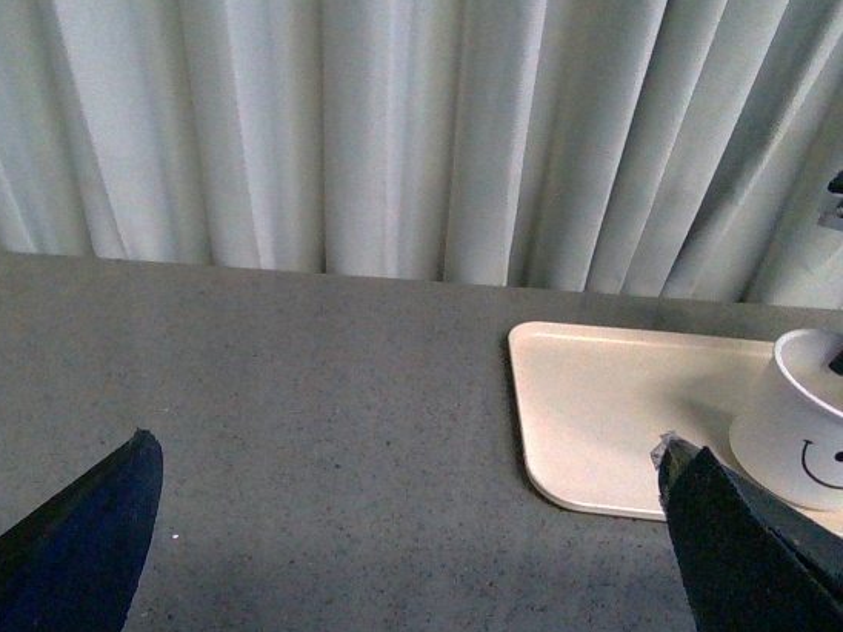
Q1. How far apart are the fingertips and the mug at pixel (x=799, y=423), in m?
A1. ~0.368 m

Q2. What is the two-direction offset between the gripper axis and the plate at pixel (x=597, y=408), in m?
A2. 0.189 m right, 0.231 m down

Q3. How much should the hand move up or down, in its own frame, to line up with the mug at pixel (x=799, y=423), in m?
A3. 0.162 m down

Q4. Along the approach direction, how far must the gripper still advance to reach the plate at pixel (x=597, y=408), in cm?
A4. ~31.1 cm

